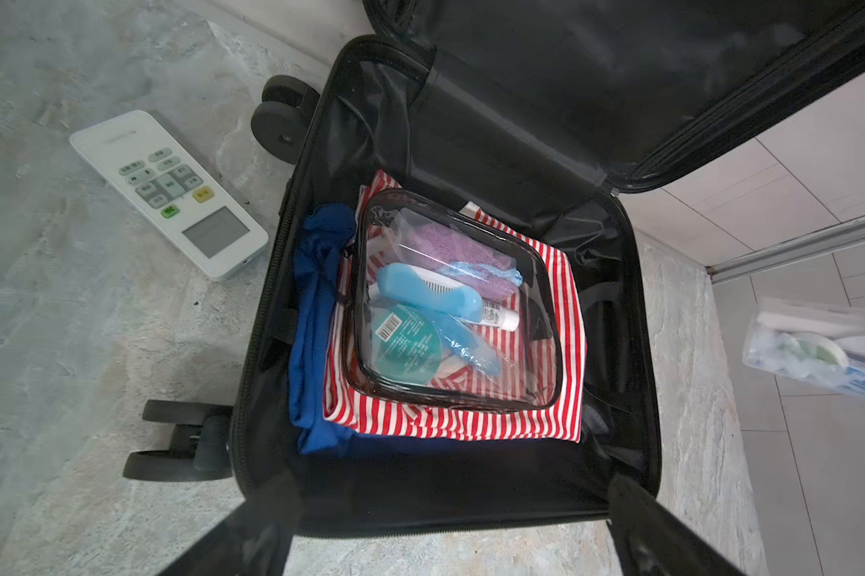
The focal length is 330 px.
If the white remote were shoved to the right across the picture, would it head toward the edge or the middle? Format: JSON
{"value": "the middle"}
Does dragging the white remote leftward take it away from the middle of the image? Format: JSON
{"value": "yes"}
